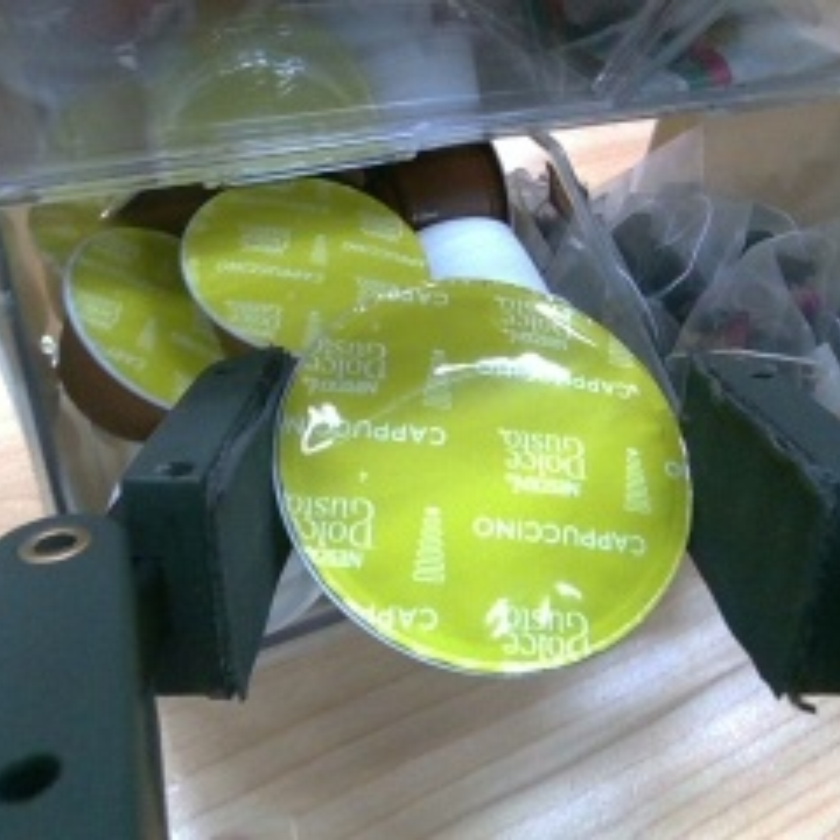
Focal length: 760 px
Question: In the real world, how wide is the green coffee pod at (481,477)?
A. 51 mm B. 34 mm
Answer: A

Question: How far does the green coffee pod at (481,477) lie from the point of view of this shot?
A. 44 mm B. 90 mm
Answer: B

